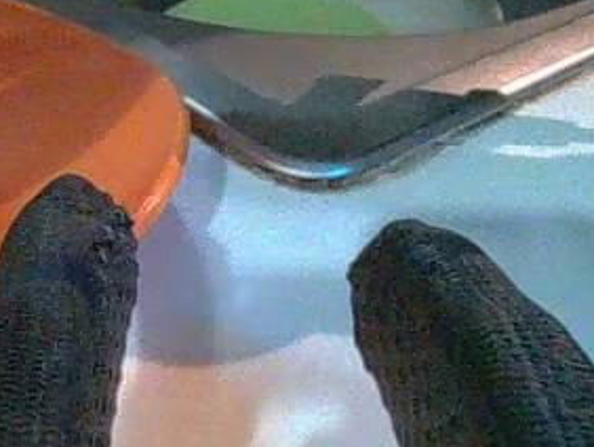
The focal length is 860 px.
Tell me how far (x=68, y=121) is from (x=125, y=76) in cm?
1.8

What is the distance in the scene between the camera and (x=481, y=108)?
0.773 ft

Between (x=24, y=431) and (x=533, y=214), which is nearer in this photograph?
(x=24, y=431)

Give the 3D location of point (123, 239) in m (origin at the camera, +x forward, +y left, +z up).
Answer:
(0.097, 0.020, -0.002)

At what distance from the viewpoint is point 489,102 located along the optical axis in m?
0.238

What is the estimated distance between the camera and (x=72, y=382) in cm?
6.7

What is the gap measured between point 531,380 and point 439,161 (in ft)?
0.498

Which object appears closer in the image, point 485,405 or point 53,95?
point 485,405

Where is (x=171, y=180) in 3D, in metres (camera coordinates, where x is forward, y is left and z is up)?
(0.171, 0.026, 0.009)

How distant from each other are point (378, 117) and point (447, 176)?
24mm

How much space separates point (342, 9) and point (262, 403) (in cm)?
39.9

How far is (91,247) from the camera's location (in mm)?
86

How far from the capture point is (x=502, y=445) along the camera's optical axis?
7.0 cm

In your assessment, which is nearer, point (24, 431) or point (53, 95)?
point (24, 431)

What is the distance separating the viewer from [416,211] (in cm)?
20.4

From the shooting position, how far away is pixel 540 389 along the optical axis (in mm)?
71

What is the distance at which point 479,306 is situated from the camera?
0.267 ft

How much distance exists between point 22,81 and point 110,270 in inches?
4.82

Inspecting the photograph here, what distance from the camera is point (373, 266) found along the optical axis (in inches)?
3.95

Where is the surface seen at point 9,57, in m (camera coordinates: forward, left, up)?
(0.203, 0.071, 0.041)

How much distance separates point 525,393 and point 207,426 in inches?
3.45
